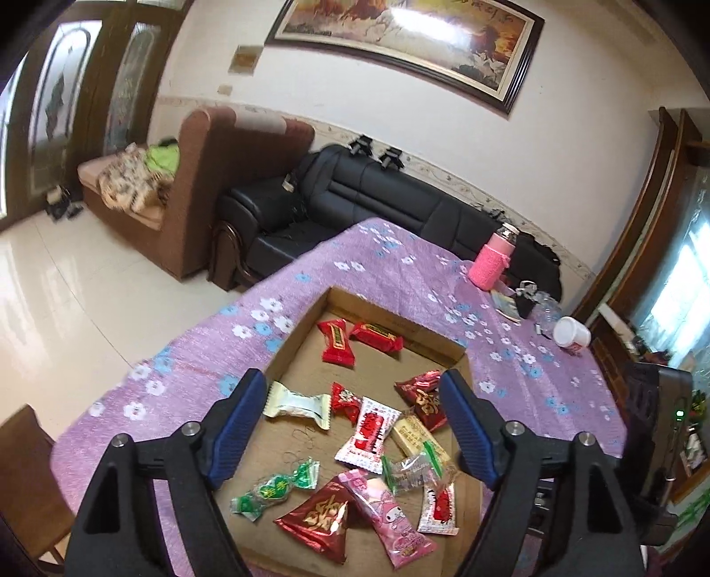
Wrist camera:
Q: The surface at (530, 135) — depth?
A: ~1.24 meters
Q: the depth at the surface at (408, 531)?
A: ~0.14 meters
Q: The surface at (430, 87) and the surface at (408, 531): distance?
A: ~1.95 meters
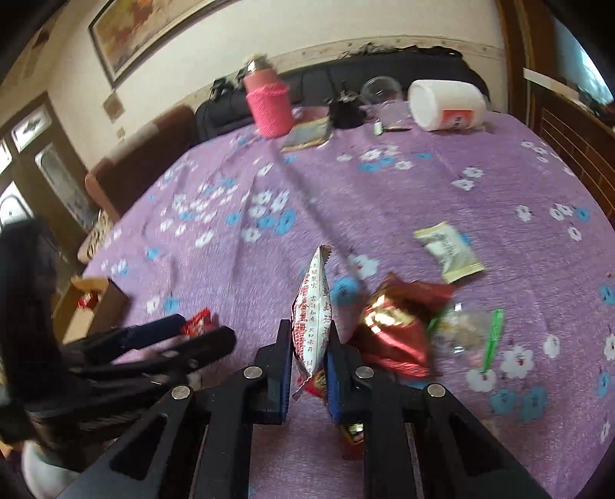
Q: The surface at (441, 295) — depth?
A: ~0.11 meters
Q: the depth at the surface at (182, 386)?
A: ~0.07 meters
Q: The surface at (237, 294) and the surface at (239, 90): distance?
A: ~1.49 meters
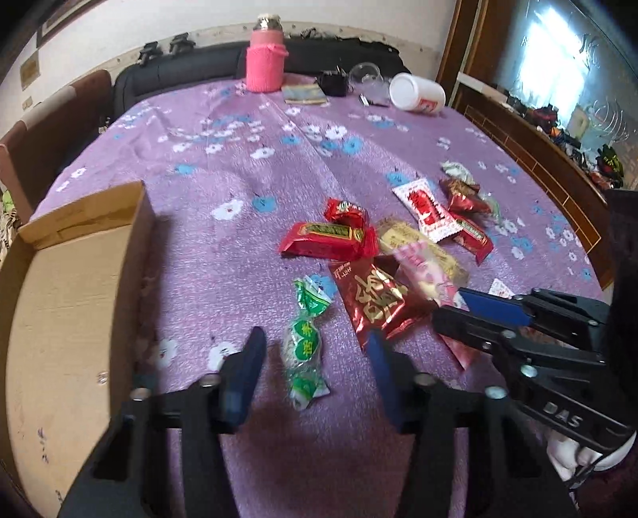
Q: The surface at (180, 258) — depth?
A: ~0.16 meters
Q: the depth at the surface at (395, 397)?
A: ~0.07 meters
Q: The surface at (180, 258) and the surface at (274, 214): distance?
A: ~0.08 meters
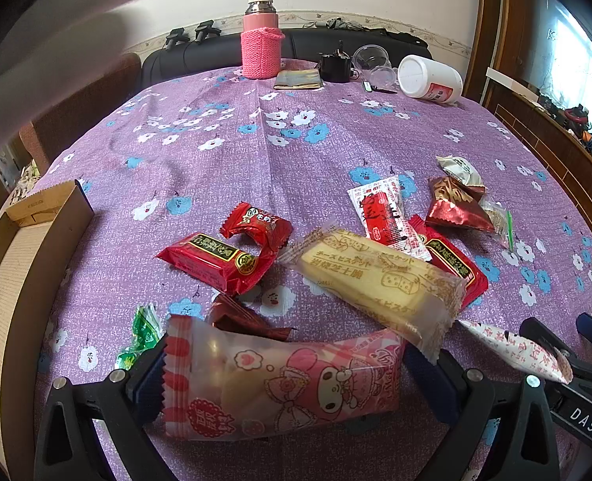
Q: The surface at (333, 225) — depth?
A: ~0.15 meters
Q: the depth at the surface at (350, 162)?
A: ~0.19 meters
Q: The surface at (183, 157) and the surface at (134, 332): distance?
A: ~0.17 meters
